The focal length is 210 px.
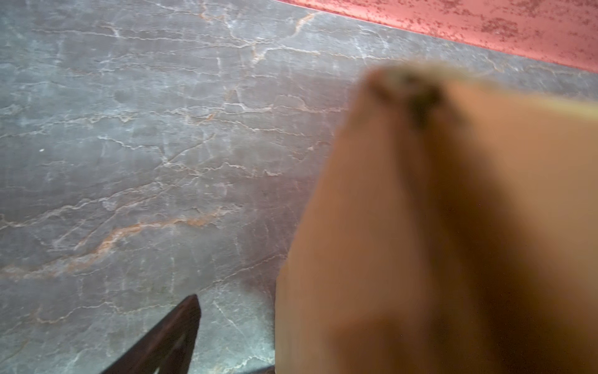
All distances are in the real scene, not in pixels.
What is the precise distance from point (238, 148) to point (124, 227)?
0.101m

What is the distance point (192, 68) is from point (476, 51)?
34.5 cm

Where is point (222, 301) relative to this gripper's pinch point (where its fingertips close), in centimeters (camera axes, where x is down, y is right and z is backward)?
(2.6, -5.2, -5.3)

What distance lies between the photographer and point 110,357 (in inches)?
5.16

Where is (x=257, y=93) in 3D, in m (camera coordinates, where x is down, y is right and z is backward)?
(-0.085, -0.039, -0.207)

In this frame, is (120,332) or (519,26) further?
(519,26)

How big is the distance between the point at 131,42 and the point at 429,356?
1.019ft

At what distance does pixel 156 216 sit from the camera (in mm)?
160

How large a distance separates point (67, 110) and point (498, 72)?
46.2cm

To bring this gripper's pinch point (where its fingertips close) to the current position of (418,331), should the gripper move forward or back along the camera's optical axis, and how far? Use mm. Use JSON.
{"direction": "back", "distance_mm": 18}

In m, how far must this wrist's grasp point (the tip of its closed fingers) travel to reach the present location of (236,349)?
0.081

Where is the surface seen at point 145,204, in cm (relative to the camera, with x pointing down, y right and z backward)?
(1.4, -11.6, -16.2)

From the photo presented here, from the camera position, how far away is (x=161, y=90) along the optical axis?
0.636 ft

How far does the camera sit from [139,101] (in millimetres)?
188

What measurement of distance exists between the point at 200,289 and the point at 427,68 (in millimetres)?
317

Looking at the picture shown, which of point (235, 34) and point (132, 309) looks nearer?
point (132, 309)

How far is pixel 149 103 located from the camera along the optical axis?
0.188 m

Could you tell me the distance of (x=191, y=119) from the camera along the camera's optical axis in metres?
0.189

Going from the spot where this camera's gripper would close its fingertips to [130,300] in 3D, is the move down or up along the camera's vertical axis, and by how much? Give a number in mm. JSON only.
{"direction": "down", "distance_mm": 22}

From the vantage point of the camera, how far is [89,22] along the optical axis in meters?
0.206

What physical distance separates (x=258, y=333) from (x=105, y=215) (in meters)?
0.138

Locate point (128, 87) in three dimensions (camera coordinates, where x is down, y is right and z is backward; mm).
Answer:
(-83, -153, -190)

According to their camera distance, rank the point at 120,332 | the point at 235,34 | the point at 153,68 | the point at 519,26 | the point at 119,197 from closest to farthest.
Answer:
the point at 120,332, the point at 119,197, the point at 153,68, the point at 235,34, the point at 519,26

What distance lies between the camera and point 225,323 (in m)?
0.145

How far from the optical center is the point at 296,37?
0.237m

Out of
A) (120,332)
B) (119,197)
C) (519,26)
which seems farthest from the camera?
(519,26)
